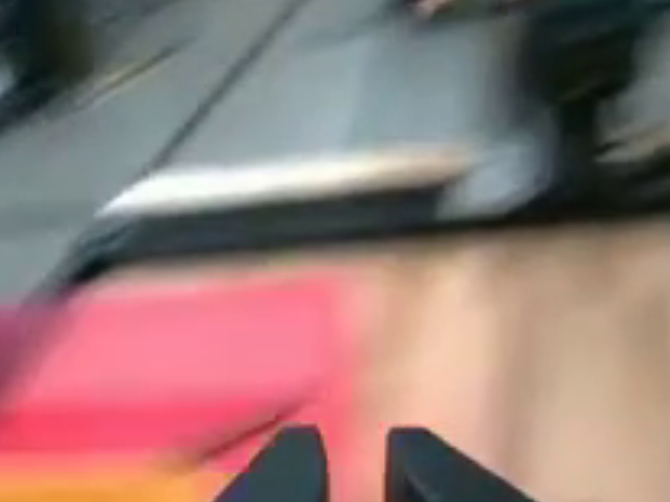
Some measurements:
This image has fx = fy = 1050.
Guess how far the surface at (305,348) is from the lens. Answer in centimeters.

It's 60.3cm away.

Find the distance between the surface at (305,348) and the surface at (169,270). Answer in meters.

Looks like 0.193m.

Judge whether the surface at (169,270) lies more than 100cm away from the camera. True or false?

false

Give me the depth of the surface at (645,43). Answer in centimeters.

I'd estimate 67.7cm.

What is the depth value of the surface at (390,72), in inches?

The depth is 153.8in.

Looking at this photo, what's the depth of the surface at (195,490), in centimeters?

I'd say 39.9cm.

